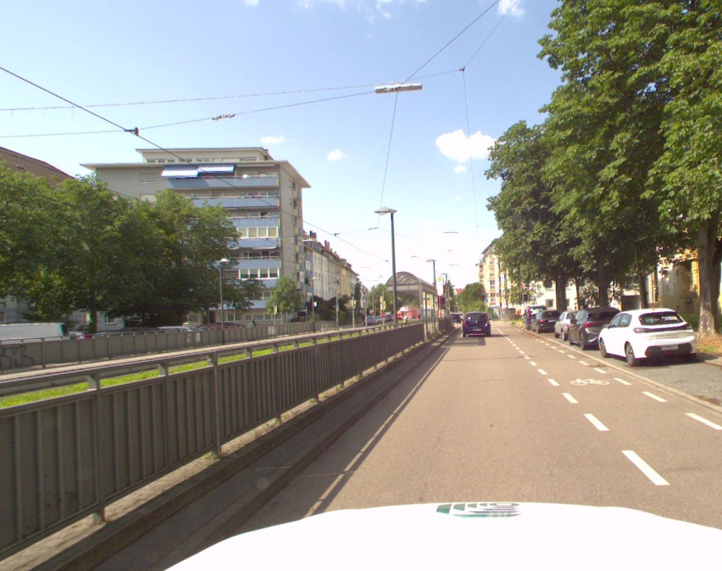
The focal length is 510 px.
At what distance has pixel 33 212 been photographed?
101ft

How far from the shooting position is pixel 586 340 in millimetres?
17124

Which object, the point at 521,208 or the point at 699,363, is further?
the point at 521,208

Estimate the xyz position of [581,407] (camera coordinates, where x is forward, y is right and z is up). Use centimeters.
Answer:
(742, 346, -189)

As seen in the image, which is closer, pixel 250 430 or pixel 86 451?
pixel 86 451

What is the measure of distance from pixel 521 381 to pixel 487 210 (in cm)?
2243

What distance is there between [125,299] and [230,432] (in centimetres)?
3804

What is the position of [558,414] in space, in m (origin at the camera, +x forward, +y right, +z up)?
(6.98, 2.88, -1.86)

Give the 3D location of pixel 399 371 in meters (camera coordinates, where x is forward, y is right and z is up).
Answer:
(12.51, 1.01, -2.07)

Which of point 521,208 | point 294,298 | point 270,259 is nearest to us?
point 521,208

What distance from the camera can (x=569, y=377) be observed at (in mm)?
10778

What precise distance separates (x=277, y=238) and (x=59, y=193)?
3653cm

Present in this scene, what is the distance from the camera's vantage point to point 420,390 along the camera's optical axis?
10047 mm

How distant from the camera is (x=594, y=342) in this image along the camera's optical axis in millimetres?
16871

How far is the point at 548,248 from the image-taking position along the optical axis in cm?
2704

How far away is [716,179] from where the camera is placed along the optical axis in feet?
27.1

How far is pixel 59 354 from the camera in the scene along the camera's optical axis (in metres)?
19.3

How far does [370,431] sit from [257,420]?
1.73 meters

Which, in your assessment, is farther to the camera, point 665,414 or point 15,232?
point 15,232

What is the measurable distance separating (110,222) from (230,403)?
123 ft

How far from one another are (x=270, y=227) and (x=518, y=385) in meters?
65.2

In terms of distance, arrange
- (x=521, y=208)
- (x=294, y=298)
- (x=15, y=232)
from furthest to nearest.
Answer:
1. (x=294, y=298)
2. (x=15, y=232)
3. (x=521, y=208)

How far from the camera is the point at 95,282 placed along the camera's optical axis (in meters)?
37.0
